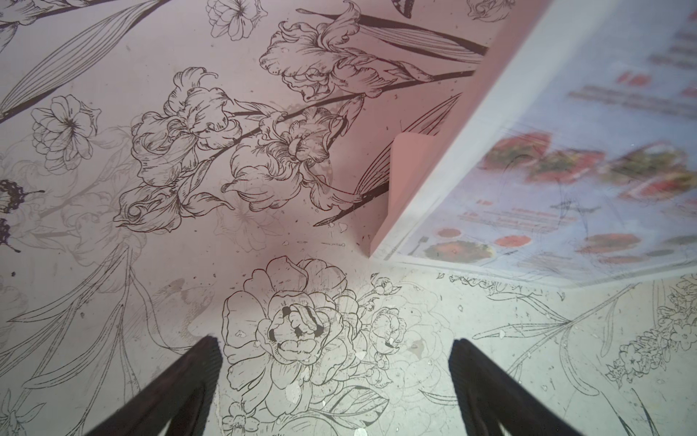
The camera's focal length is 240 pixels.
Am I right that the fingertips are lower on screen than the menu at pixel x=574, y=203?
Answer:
Yes
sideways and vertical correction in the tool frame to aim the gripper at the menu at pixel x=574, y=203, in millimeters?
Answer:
Right by 86 millimeters and up by 51 millimeters
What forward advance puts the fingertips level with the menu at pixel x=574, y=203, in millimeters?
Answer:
17 millimeters
